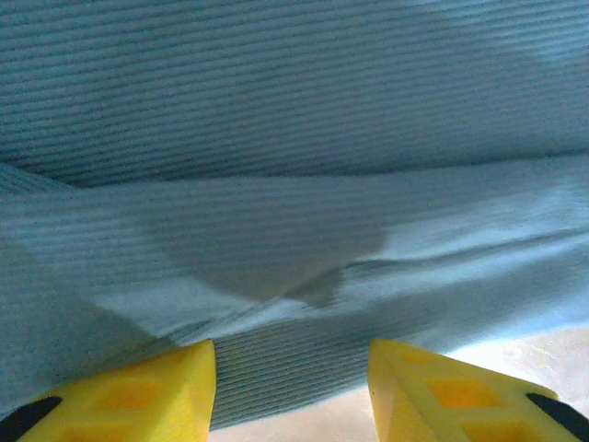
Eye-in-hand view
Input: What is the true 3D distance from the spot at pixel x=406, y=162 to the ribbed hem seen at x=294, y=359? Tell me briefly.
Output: Just about 56 mm.
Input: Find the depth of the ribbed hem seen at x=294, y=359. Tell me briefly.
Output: 91 mm, roughly.
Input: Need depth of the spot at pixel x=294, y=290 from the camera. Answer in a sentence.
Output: I'd say 81 mm.
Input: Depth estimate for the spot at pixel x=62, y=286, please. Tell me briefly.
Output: About 68 mm.
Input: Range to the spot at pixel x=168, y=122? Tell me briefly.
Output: Roughly 70 mm.
